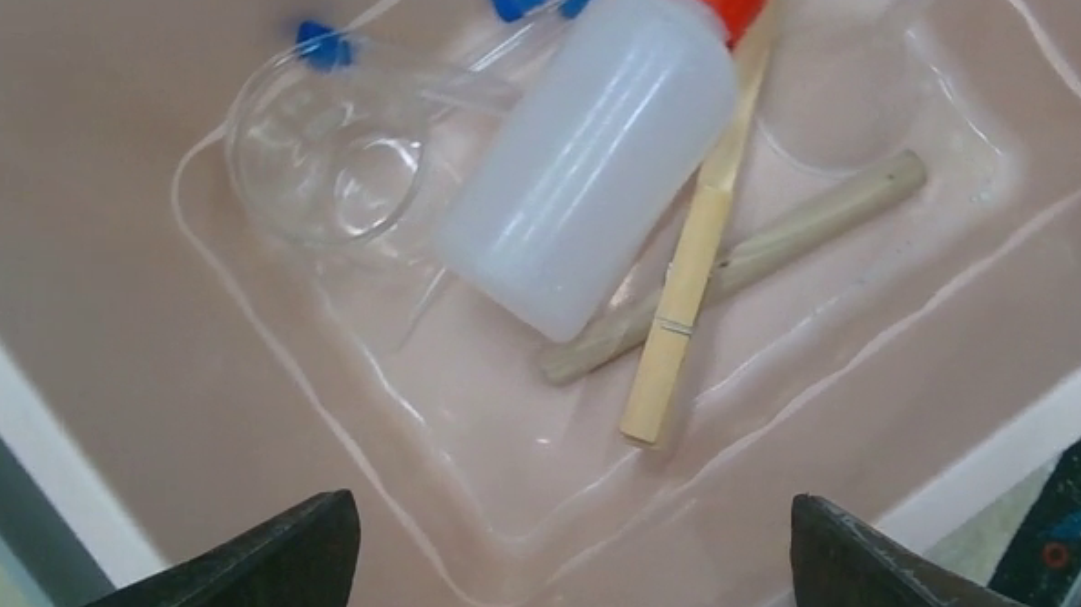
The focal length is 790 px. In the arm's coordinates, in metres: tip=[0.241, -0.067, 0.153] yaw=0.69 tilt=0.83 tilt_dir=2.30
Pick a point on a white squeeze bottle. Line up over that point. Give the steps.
White squeeze bottle: at (620, 117)
Going straight down, the gripper lands at: (604, 445)
Gap right in the image ≈ 0.005 m
Gap up in the image ≈ 0.103 m
Image right, in the arm's axes = (cos(yaw), sin(yaw)) = (cos(0.69), sin(0.69)) = (0.771, 0.637)
Image up, in the arm's axes = (-sin(yaw), cos(yaw)) = (-0.637, 0.771)
Move = gap right * image right + gap up * image up = 0.005 * (0.771, 0.637) + 0.103 * (-0.637, 0.771) = (-0.062, 0.083) m
Target = tip + move = (0.241, -0.067) + (-0.062, 0.083) = (0.179, 0.016) m
Length of the move = sqrt((-0.062)^2 + 0.083^2) = 0.104 m
Lined up before the move (within 0.02 m)? 0.104 >= 0.02, so no
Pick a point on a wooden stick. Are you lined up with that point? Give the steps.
Wooden stick: at (689, 270)
Going straight down, the gripper lands at: (604, 445)
Gap right in the image ≈ 0.028 m
Gap up in the image ≈ 0.061 m
Image right, in the arm's axes = (cos(yaw), sin(yaw)) = (cos(0.69), sin(0.69)) = (0.771, 0.637)
Image up, in the arm's axes = (-sin(yaw), cos(yaw)) = (-0.637, 0.771)
Move = gap right * image right + gap up * image up = 0.028 * (0.771, 0.637) + 0.061 * (-0.637, 0.771) = (-0.017, 0.065) m
Target = tip + move = (0.241, -0.067) + (-0.017, 0.065) = (0.224, -0.002) m
Length of the move = sqrt((-0.017)^2 + 0.065^2) = 0.067 m
Lined up (within 0.02 m)? 0.067 >= 0.02, so no
